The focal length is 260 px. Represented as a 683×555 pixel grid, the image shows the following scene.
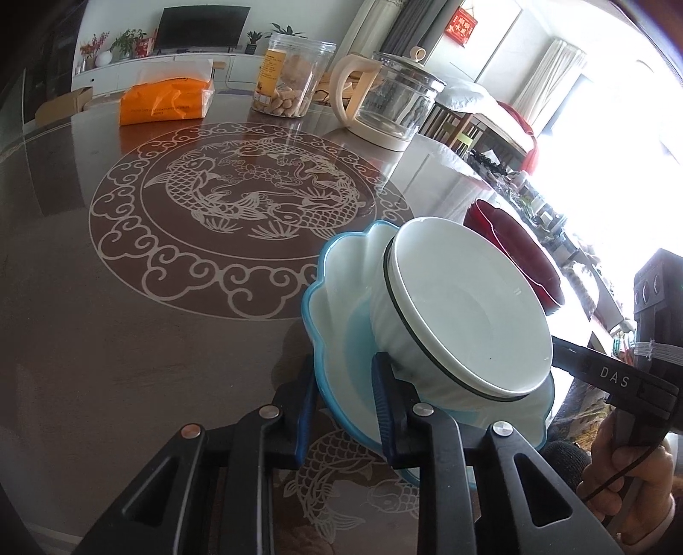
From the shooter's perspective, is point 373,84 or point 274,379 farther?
point 373,84

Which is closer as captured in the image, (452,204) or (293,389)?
(293,389)

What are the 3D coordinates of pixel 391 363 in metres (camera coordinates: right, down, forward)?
(0.020, 0.031, 0.113)

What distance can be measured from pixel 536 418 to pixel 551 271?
0.960ft

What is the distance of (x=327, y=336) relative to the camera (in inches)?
4.72

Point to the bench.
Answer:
(86, 320)

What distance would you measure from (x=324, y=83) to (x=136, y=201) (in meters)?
0.450

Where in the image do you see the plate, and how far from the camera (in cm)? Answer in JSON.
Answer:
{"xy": [337, 299], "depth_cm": 13.5}

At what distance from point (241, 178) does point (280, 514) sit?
0.906 ft

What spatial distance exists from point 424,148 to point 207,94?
52.0 cm

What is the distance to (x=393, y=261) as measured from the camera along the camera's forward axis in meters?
0.114

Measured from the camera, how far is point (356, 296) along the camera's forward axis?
145mm

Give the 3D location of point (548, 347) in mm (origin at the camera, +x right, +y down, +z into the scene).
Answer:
(122, 32, 121)

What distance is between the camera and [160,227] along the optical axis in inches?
6.47

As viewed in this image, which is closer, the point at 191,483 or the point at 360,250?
the point at 191,483

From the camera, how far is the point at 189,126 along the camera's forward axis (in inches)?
10.47

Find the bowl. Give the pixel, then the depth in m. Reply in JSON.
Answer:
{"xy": [465, 311], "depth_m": 0.144}

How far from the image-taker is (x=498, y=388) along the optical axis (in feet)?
0.302

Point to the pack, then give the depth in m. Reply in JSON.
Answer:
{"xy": [164, 104], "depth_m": 0.234}

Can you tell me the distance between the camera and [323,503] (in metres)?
0.107

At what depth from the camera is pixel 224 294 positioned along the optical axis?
157 millimetres
